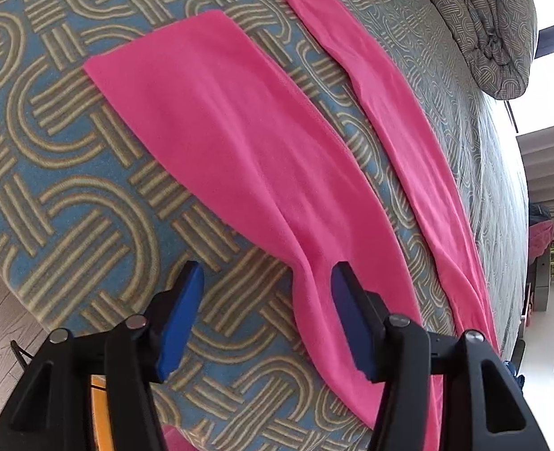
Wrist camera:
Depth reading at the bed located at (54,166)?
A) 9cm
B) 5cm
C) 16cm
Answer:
A
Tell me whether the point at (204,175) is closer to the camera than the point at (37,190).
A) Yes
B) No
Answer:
B
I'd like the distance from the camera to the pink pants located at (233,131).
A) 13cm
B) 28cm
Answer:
A
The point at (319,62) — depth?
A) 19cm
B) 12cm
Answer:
A
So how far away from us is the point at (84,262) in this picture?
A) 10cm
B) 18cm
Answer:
A
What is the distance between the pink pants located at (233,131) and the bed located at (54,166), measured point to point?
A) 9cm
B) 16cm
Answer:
A
